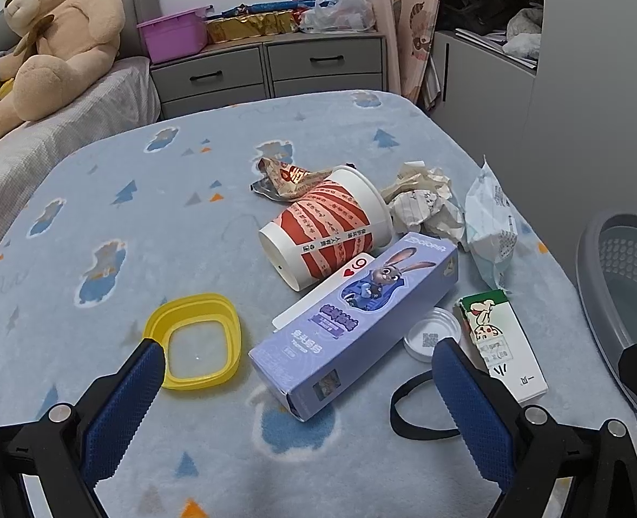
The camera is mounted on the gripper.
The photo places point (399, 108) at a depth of 49.8 centimetres.
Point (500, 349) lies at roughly 17.5 centimetres from the camera.
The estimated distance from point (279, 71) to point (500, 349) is 126.5 centimetres.
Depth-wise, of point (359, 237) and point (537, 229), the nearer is point (359, 237).
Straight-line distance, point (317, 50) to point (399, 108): 82.2 centimetres.
